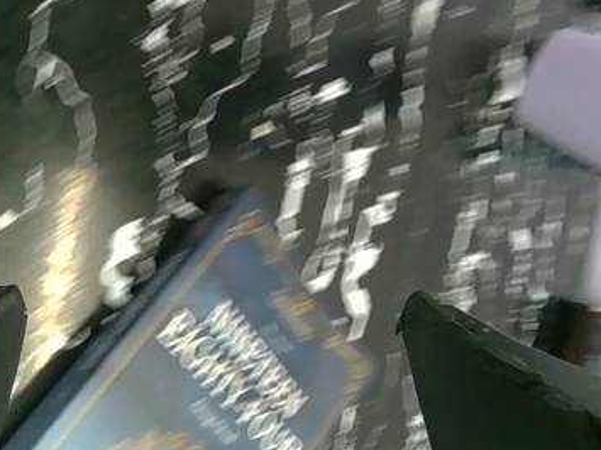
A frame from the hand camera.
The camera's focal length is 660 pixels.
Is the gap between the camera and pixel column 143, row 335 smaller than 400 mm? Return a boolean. True
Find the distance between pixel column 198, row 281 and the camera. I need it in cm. 29.1
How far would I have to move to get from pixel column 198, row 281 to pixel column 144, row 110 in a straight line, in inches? 3.1
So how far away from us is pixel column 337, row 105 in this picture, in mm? 365
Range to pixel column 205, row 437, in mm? 309
